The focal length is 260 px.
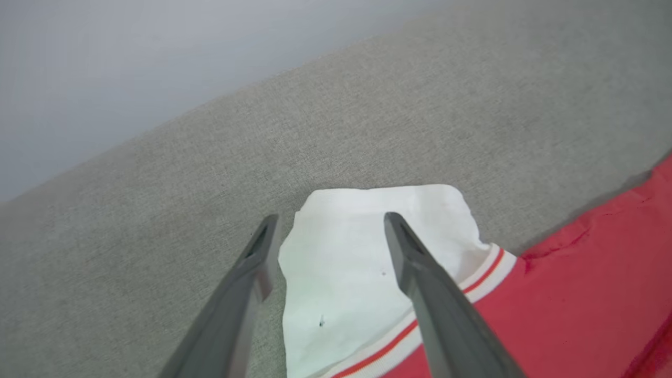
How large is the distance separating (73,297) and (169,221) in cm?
8.7

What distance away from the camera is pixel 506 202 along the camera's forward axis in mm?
203

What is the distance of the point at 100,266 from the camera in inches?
7.25

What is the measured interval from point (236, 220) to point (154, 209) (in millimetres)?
66

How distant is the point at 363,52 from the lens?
0.248 meters

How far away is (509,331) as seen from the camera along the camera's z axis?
0.172 metres

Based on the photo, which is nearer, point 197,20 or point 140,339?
point 140,339

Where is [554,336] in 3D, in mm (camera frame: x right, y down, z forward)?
(156, 109, 173)

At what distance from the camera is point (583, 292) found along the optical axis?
0.592 feet

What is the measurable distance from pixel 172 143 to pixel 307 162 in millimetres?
117

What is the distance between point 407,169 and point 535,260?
116 mm

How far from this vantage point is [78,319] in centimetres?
17.4

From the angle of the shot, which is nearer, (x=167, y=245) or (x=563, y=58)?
(x=167, y=245)

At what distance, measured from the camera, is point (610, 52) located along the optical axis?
0.883ft

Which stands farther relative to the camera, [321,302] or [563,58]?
[563,58]

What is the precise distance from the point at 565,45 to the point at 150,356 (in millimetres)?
475

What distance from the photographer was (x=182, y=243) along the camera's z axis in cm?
18.9

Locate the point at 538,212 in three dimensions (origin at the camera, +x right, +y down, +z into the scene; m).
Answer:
(0.165, 0.024, 0.202)

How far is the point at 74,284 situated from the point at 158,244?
0.069 metres

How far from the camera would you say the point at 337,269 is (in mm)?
181

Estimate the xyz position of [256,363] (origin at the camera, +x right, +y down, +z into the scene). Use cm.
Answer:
(-5.1, 12.0, 16.7)
